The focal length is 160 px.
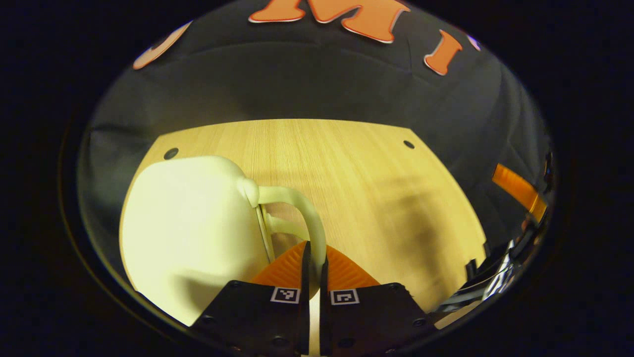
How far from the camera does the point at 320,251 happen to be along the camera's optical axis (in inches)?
4.61

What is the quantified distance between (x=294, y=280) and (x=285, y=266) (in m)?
0.020

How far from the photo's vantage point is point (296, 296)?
6.0 centimetres

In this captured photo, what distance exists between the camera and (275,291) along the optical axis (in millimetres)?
62

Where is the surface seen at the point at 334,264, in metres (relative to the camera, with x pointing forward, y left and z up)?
(0.105, -0.014, -0.072)

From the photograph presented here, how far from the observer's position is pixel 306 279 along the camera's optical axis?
82 millimetres

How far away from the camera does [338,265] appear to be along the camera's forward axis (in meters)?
0.103

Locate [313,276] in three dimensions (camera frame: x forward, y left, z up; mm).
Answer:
(106, 2, -86)

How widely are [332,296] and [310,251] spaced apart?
61 mm

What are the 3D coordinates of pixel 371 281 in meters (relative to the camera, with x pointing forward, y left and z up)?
(0.079, -0.036, -0.074)

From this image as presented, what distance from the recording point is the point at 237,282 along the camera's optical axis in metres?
0.064

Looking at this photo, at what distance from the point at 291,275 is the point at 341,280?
0.108 ft

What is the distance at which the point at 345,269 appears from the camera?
0.319ft

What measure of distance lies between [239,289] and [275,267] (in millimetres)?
40

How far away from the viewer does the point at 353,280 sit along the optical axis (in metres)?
0.082

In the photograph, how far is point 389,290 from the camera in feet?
0.198
